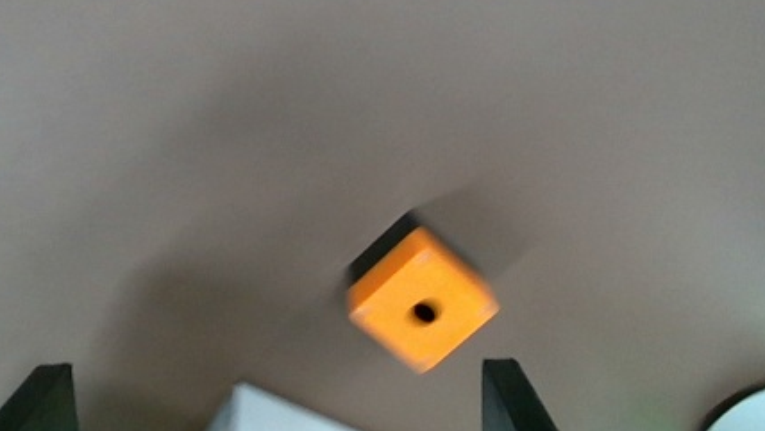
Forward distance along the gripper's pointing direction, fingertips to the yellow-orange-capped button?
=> 31.8 cm
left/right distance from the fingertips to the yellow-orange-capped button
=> Right: 8.0 cm
